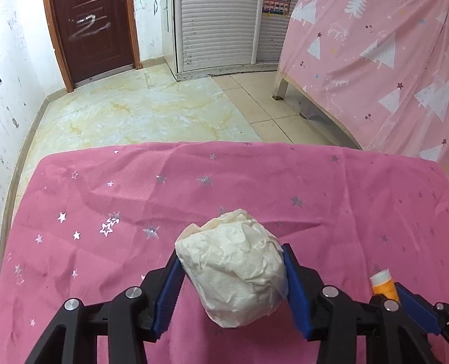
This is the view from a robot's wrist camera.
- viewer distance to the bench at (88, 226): 15 centimetres
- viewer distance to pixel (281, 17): 157 centimetres
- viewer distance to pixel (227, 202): 17 centimetres
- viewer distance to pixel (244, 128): 139 centimetres
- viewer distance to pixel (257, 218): 16 centimetres
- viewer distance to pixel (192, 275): 10 centimetres
